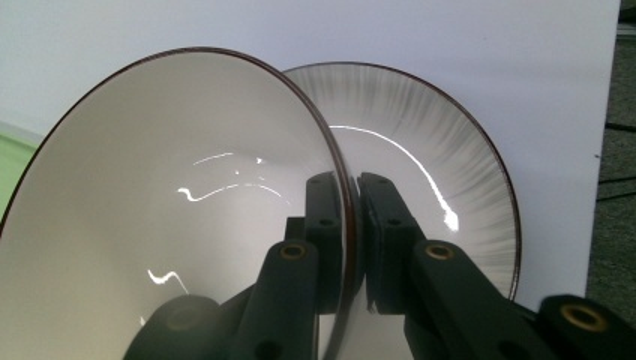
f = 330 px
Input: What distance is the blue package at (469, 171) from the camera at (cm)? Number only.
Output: not found
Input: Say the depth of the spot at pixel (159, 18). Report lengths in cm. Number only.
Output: 31.6
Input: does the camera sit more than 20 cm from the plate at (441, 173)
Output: no
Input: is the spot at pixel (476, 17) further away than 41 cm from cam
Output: no
